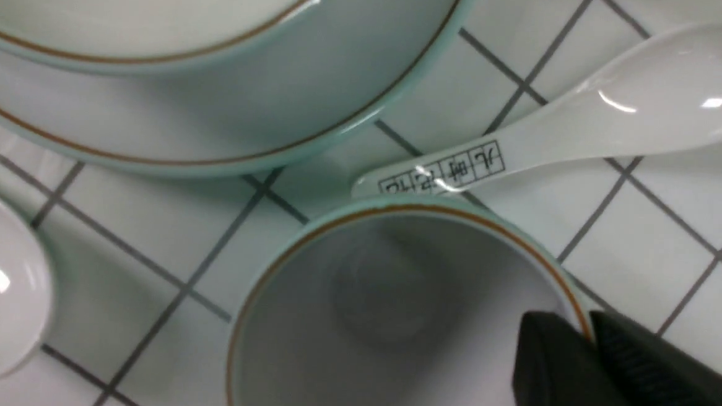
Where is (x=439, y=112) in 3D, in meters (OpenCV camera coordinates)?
(0.026, -0.030, 0.183)

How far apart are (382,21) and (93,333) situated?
13.1 cm

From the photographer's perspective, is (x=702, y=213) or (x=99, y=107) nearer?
(x=99, y=107)

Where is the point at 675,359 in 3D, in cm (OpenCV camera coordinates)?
(5.0, 2.5, 8.9)

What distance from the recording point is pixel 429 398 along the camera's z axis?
153mm

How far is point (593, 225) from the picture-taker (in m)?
0.19

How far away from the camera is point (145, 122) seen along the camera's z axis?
0.16 m

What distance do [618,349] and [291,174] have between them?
0.372 feet

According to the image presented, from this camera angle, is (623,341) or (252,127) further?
(252,127)

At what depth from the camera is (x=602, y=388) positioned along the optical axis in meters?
0.09

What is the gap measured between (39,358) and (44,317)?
0.044 ft

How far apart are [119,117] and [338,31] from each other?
68mm

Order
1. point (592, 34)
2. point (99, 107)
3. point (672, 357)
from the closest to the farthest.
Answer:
point (672, 357)
point (99, 107)
point (592, 34)

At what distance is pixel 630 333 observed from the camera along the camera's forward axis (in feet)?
0.31

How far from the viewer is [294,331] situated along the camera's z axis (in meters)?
0.15

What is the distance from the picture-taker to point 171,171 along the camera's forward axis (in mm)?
164

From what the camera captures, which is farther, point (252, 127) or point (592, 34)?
point (592, 34)

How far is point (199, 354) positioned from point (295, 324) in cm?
5.2

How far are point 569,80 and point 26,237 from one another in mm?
179

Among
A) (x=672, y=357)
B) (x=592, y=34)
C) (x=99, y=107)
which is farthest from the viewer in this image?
(x=592, y=34)

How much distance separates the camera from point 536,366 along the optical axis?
92 millimetres

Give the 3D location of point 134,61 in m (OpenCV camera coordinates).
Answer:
(-0.064, -0.040, 0.160)

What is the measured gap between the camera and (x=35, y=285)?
174mm
